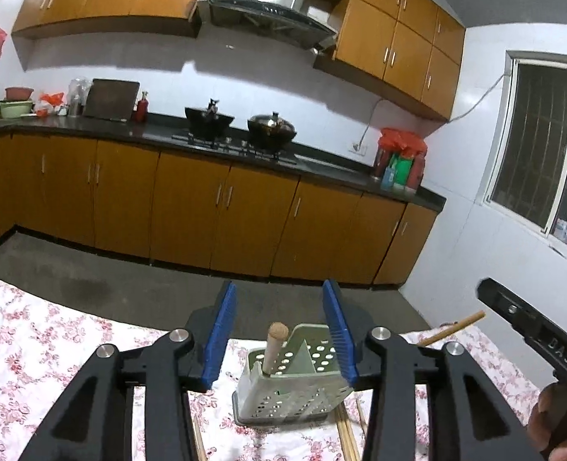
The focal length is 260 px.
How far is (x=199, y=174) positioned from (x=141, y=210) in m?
0.39

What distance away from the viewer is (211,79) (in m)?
1.51

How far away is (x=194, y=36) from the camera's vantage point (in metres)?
1.32

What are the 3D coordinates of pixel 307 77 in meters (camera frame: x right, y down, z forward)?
(0.185, -1.128, 1.649)

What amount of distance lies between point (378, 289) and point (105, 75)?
271.4 cm

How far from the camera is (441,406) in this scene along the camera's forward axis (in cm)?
5.7

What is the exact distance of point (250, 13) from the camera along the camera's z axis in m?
1.05

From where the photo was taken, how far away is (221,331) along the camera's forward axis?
3.71 inches

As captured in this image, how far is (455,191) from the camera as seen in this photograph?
1.59 m

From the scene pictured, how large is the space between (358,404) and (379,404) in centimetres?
35.5

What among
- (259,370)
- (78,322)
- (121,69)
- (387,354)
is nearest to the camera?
(387,354)

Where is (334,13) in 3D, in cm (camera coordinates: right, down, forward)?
(38.1, -156.5, 132.4)

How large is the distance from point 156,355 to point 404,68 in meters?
1.98

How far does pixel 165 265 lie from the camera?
1467mm

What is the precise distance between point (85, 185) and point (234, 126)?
1080mm

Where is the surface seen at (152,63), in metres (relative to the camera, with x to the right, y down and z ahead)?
(-0.931, -1.176, 1.348)

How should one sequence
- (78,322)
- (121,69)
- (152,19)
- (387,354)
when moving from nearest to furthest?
(387,354)
(78,322)
(152,19)
(121,69)

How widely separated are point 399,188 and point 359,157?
0.42m

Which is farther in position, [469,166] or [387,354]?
[469,166]

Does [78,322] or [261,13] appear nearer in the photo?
[78,322]

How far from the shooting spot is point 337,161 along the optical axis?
1960 millimetres

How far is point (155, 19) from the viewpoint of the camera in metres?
0.99
